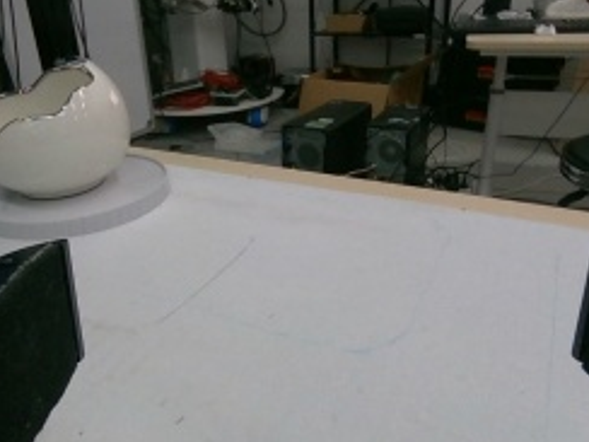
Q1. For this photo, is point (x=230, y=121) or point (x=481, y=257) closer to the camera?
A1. Point (x=481, y=257)

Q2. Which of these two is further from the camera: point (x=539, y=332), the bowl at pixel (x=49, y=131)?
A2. The bowl at pixel (x=49, y=131)

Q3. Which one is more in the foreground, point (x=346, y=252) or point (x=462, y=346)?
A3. Point (x=462, y=346)

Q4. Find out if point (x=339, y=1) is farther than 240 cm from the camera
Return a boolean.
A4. True

